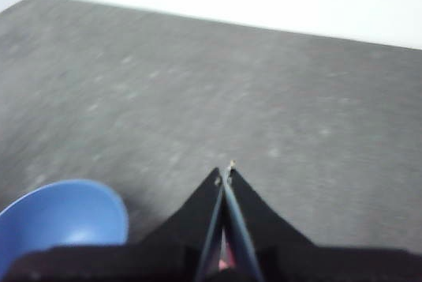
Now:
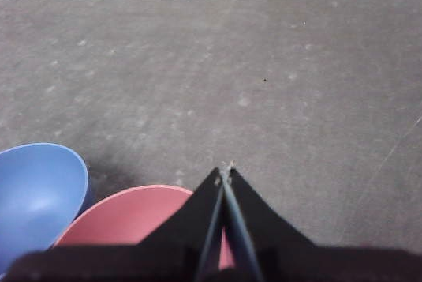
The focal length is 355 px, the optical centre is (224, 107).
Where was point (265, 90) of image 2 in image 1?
[297, 143]
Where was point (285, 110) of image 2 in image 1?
[314, 170]
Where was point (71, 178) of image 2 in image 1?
[108, 217]
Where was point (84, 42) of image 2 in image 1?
[128, 59]
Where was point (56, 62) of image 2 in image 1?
[100, 77]
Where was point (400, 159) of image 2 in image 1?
[421, 245]
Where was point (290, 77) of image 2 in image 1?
[323, 132]
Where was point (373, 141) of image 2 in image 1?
[397, 220]
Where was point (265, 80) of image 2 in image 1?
[298, 132]
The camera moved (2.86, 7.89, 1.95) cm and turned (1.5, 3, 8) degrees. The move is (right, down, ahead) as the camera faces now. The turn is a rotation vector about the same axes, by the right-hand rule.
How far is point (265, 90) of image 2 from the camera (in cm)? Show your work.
Same point in image 1: (297, 143)
Lens distortion: small
Corrected for the turn = (297, 143) rotated by (-1.5, -3, -8) degrees = (283, 143)
Shift in y = 143 - 90 = 53 px
Pixels from centre = 143 - 107 = 36 px
Depth = (focal length * move down - pixels from centre * move ahead) / shift = (355 * 7.89 - 36 * 1.95) / 53 = (2800.95 - 70.2) / 53 = 2730.75 / 53 = 51.5 cm
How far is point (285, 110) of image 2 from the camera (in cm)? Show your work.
Same point in image 1: (314, 170)
Lens distortion: small
Corrected for the turn = (314, 170) rotated by (-1.5, -3, -8) degrees = (303, 167)
Shift in y = 167 - 110 = 57 px
Pixels from centre = 167 - 107 = 60 px
Depth = (focal length * move down - pixels from centre * move ahead) / shift = (355 * 7.89 - 60 * 1.95) / 57 = (2800.95 - 117) / 57 = 2683.95 / 57 = 47.1 cm
